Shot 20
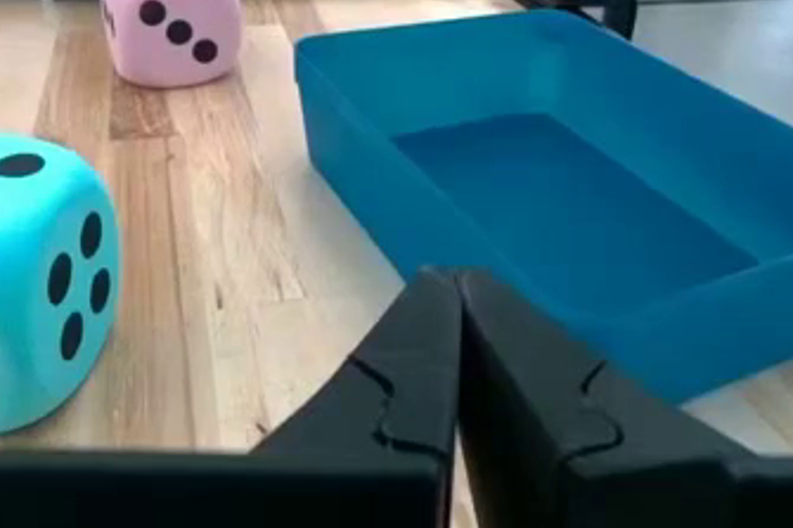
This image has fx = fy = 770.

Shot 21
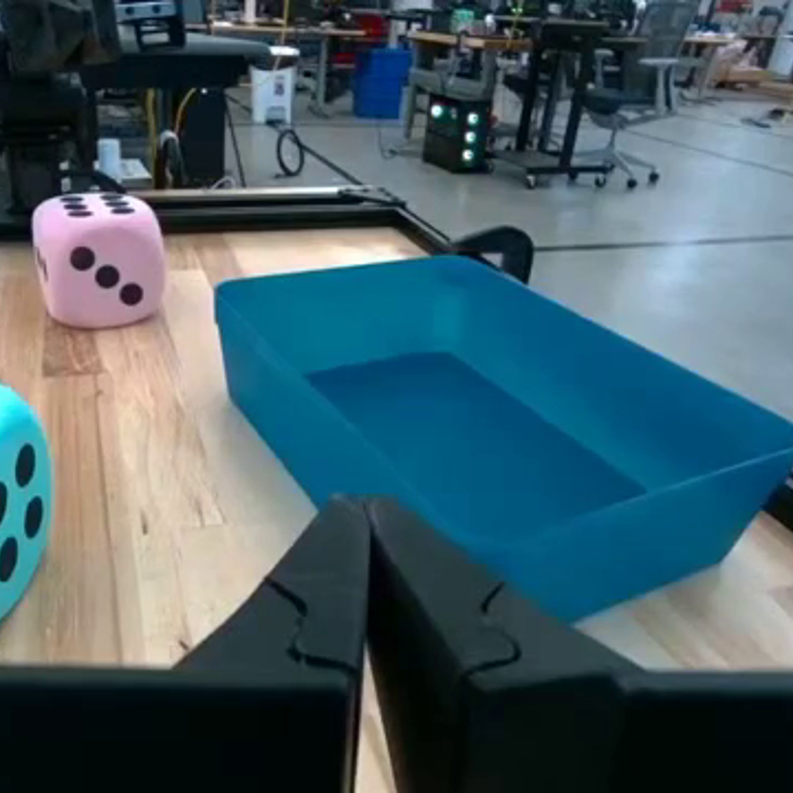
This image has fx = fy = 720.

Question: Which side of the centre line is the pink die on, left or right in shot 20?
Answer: left

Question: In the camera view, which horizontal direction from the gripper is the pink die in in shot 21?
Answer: left

